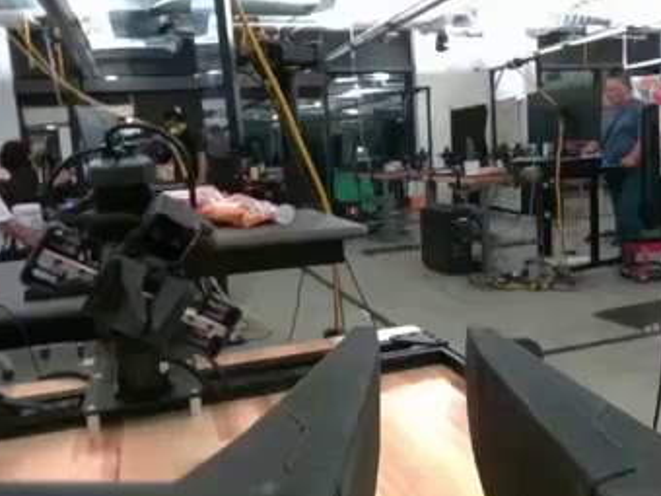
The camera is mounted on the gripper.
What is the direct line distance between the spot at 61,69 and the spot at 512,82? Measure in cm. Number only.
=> 360
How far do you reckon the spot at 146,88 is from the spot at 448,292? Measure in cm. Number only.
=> 290
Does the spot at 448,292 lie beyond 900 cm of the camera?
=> no
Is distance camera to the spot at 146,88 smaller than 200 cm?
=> no
